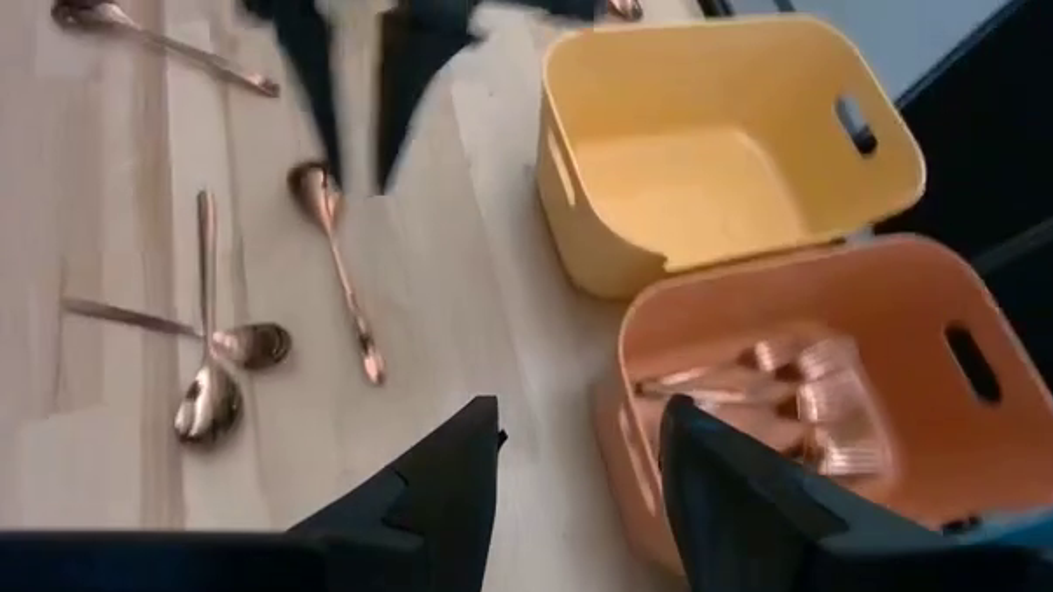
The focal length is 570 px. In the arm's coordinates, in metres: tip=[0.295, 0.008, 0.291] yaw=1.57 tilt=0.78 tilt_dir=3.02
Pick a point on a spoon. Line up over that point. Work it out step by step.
Spoon: pixel (316, 194)
Where the gripper would land: (489, 521)
Offset right in the picture ≈ -0.148 m
Offset up in the picture ≈ 0.246 m
Picture right, in the arm's axes = (cos(yaw), sin(yaw)) = (cos(1.57), sin(1.57)) = (0.001, 1.000)
Picture up, in the arm's axes = (-sin(yaw), cos(yaw)) = (-1.000, 0.001)
Move = offset right × picture right + offset up × picture up = -0.148 × (0.001, 1.000) + 0.246 × (-1.000, 0.001) = (-0.246, -0.148) m
Target = tip + move = (0.295, 0.008) + (-0.246, -0.148) = (0.049, -0.140) m
Length of the move = √((-0.246)² + (-0.148)²) = 0.287 m
Lined up to begin with (within 0.02 m)? 0.287 ≥ 0.02, so no
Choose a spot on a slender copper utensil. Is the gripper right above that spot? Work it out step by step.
Slender copper utensil: pixel (206, 416)
Where the gripper would land: (489, 521)
Offset right in the picture ≈ -0.192 m
Offset up in the picture ≈ 0.062 m
Picture right, in the arm's axes = (cos(yaw), sin(yaw)) = (cos(1.57), sin(1.57)) = (0.001, 1.000)
Picture up, in the arm's axes = (-sin(yaw), cos(yaw)) = (-1.000, 0.001)
Move = offset right × picture right + offset up × picture up = -0.192 × (0.001, 1.000) + 0.062 × (-1.000, 0.001) = (-0.062, -0.192) m
Target = tip + move = (0.295, 0.008) + (-0.062, -0.192) = (0.233, -0.184) m
Length of the move = √((-0.062)² + (-0.192)²) = 0.202 m
Lined up (within 0.02 m)? 0.202 ≥ 0.02, so no
